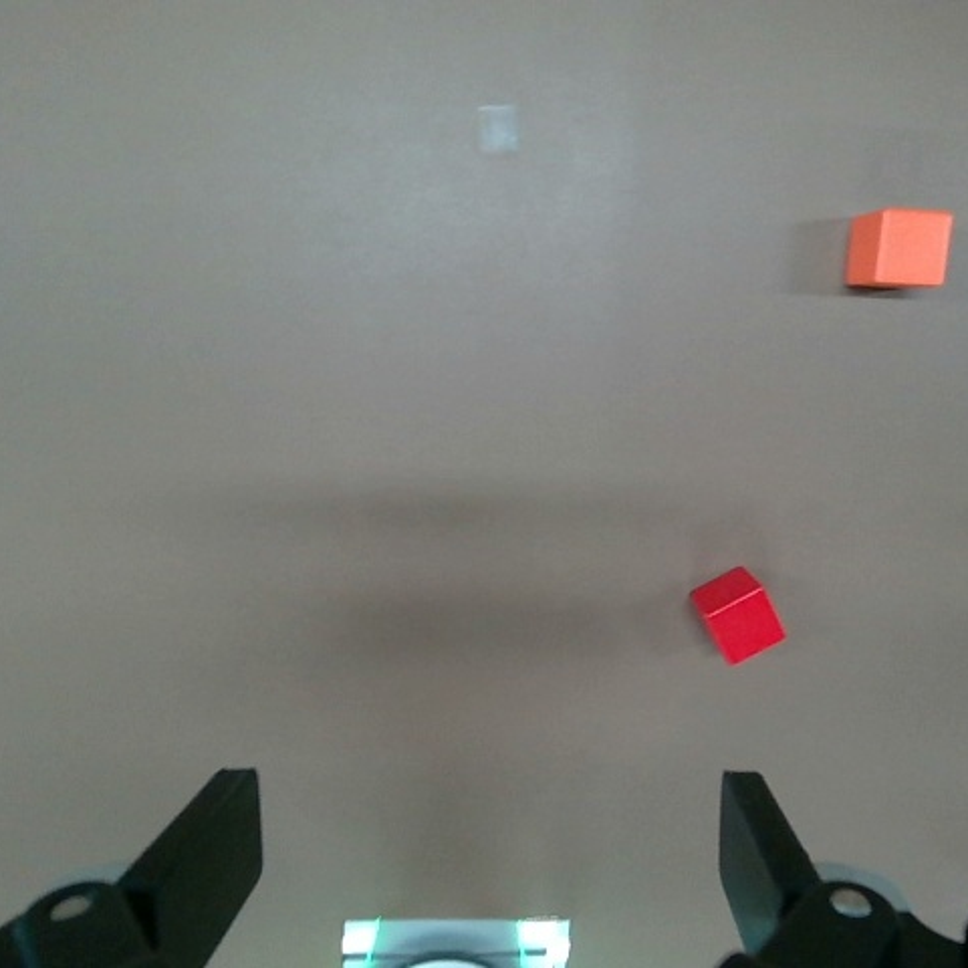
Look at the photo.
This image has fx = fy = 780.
The real-world width of the red block located at <735, 606> is close to 5 centimeters.
The image puts the orange cube at a depth of 53 centimeters.
The red block located at <735, 606> lies at roughly 58 centimeters from the camera.
Straight-line distance, the red block located at <735, 606> to the orange cube located at <896, 243>: 28 centimeters.
